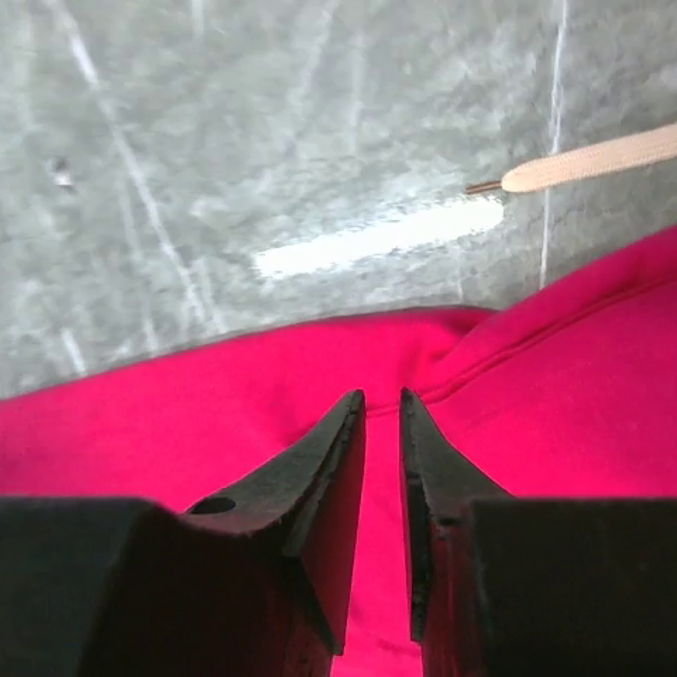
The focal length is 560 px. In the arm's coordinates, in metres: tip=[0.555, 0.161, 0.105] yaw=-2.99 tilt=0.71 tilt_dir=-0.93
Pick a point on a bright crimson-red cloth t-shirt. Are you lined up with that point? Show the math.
Bright crimson-red cloth t-shirt: pixel (673, 370)
Spot straight below the gripper: (457, 339)
Gap right in the image ≈ 0.076 m
Gap up in the image ≈ -0.006 m
Image right, in the arm's axes = (cos(yaw), sin(yaw)) = (cos(-2.99), sin(-2.99)) = (-0.989, -0.151)
Image up, in the arm's axes = (-sin(yaw), cos(yaw)) = (0.151, -0.989)
Move = gap right × image right + gap up × image up = 0.076 × (-0.989, -0.151) + (-0.006) × (0.151, -0.989) = (-0.076, -0.006) m
Goal = tip + move = (0.555, 0.161) + (-0.076, -0.006) = (0.479, 0.155) m
Length of the move = √((-0.076)² + (-0.006)²) = 0.076 m
Lined up (within 0.02 m)? 0.076 ≥ 0.02, so no
